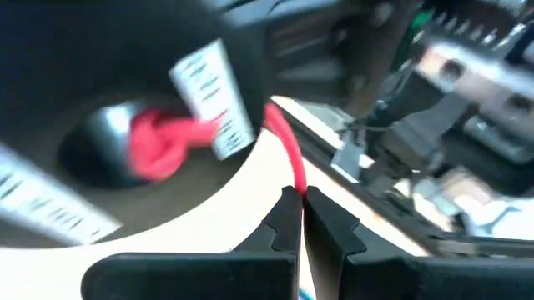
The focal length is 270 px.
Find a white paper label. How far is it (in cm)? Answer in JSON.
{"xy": [201, 74], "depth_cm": 5.7}
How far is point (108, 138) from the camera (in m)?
0.06
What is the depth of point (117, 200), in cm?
6.6
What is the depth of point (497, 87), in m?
0.08
